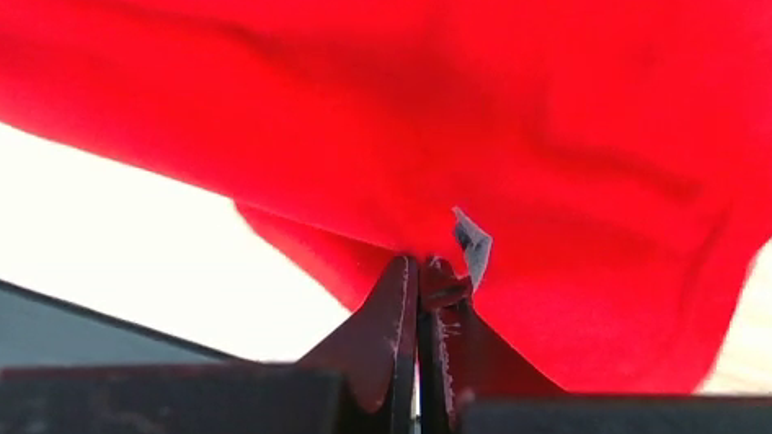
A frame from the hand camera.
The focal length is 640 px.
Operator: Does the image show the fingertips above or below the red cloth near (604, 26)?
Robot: below
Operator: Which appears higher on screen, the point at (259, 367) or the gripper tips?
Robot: the gripper tips
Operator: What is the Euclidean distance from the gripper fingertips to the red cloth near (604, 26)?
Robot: 96mm
